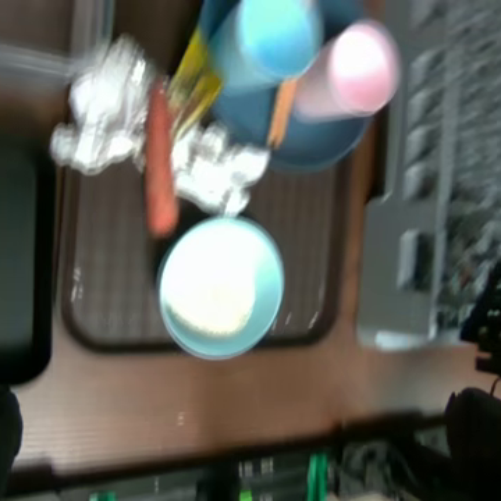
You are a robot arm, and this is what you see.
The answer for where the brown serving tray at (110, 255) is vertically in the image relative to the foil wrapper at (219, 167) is down.
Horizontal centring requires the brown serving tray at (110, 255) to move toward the right.
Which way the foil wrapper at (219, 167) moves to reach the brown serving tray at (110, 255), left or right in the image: left.
